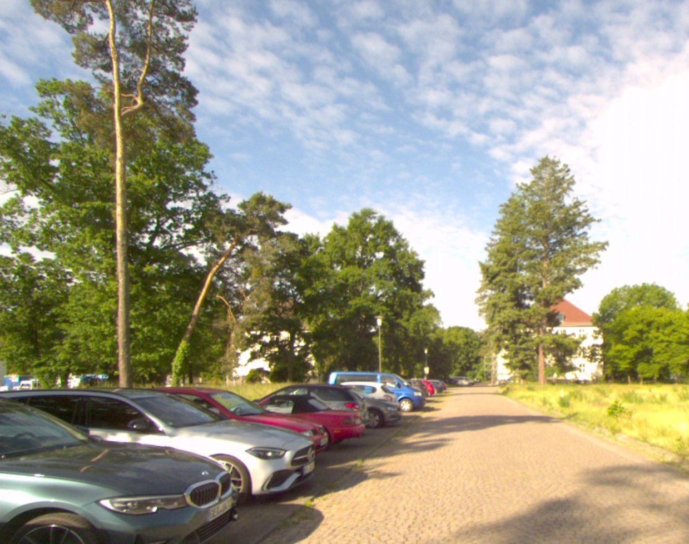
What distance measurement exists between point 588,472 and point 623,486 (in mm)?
1200

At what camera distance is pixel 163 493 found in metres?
4.39

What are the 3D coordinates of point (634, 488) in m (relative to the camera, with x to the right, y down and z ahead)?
(4.14, 3.01, 6.12)

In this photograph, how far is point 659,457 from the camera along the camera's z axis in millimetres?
8465

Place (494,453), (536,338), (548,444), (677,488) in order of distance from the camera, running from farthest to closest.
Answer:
1. (536,338)
2. (548,444)
3. (494,453)
4. (677,488)

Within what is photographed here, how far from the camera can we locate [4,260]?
246 feet

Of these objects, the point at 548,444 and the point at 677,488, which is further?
the point at 548,444

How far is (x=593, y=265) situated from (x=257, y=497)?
57802mm

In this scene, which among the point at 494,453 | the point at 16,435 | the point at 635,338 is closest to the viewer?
the point at 16,435

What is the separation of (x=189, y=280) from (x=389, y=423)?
130 feet

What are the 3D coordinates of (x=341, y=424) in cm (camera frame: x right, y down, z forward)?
(-3, 325, 1094)

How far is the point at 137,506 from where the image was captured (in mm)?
4111

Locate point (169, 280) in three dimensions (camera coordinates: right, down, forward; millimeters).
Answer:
(-15003, 1254, 53225)

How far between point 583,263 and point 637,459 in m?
53.0

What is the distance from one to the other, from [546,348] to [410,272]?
75.9 ft

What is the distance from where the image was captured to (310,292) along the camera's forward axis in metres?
78.1

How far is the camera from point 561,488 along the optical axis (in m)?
6.39

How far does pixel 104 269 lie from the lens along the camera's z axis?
47.8 metres

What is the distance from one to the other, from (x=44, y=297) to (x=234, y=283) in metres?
29.5

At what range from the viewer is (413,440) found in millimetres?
13088

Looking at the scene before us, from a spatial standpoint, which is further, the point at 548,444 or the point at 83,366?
the point at 83,366

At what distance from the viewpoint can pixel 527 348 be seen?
61729 mm

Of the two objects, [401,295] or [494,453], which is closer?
[494,453]
